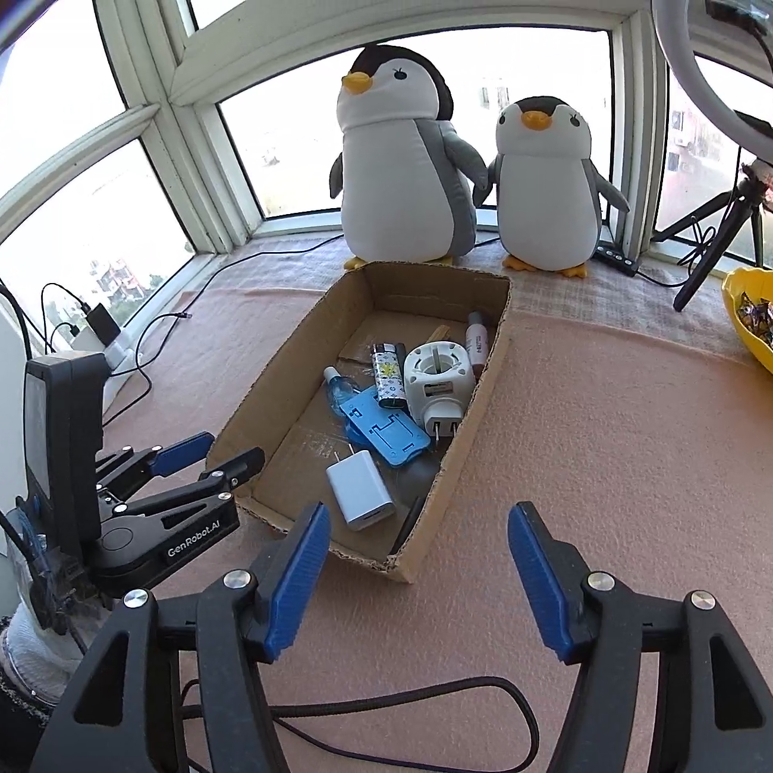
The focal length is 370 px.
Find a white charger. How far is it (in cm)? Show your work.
Pixel: (355, 478)
Edge pixels: (344, 459), (374, 522)
Apparent span = √((374 − 344)² + (522 − 459)²) = 70 px
Physical span ≈ 5.0 cm
Distance from the camera = focal length × physical span ÷ apparent span = 370 × 5.0 ÷ 70 = 26.4 cm
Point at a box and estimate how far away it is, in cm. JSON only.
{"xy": [381, 301], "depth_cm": 39.2}
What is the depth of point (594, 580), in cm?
7.4
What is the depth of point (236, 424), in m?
0.267
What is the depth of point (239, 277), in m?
0.548
